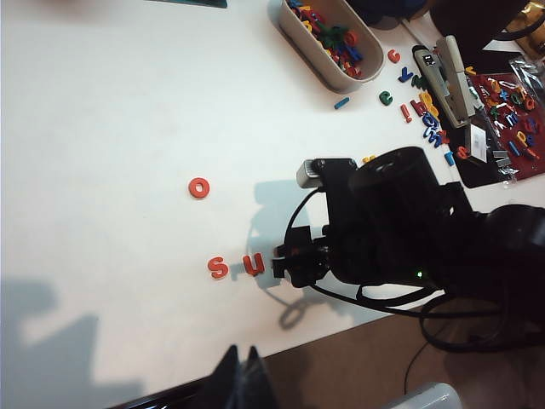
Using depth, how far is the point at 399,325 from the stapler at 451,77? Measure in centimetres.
92.3 centimeters
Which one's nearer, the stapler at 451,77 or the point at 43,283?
The point at 43,283
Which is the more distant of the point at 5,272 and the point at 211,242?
The point at 211,242
